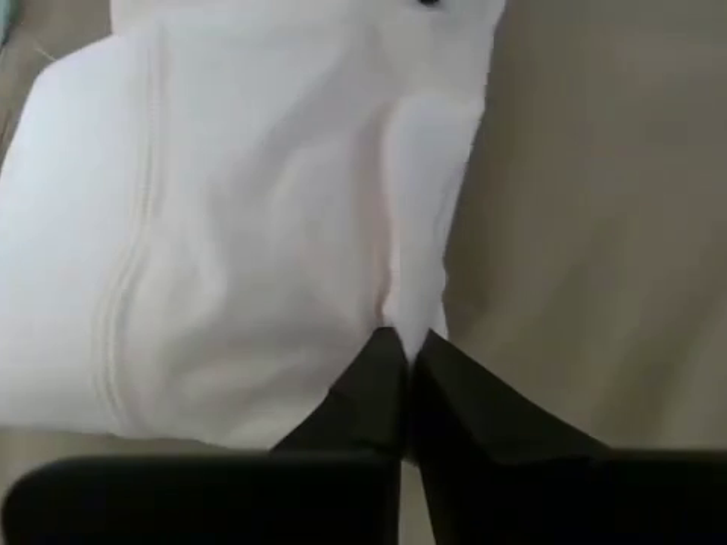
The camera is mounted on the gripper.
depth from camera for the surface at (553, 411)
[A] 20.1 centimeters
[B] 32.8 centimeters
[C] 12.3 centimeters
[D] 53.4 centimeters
C
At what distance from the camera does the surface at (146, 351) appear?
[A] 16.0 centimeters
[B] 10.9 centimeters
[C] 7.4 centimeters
B
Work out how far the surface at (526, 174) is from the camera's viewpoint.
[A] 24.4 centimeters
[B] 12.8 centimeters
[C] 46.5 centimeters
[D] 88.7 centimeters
B
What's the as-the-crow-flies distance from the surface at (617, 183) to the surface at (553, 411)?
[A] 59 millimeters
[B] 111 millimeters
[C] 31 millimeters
A
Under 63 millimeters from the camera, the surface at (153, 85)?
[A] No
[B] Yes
A
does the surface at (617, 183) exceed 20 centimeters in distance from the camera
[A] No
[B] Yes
A
